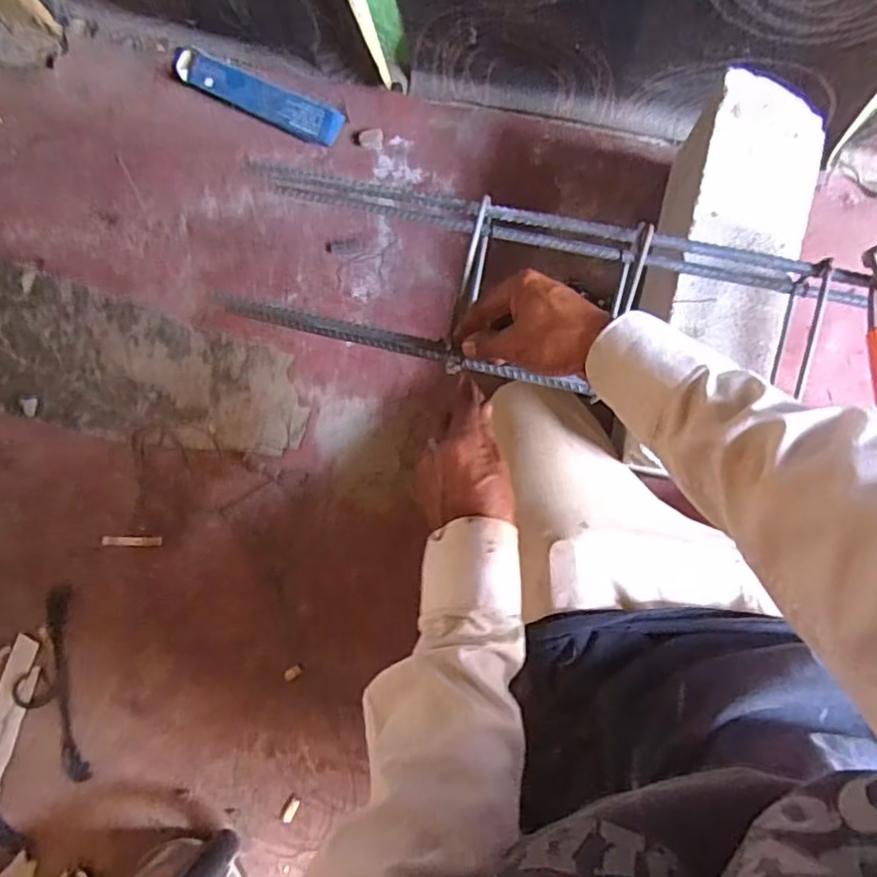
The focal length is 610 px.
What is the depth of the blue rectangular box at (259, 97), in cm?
81.6
